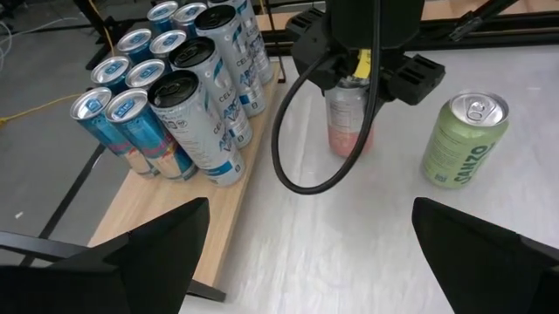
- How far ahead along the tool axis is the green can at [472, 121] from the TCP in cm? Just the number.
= 18.1
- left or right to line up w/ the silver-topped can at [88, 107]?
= left
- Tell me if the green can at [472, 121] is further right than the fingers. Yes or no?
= yes
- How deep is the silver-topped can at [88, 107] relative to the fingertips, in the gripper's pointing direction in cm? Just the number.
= 22.7
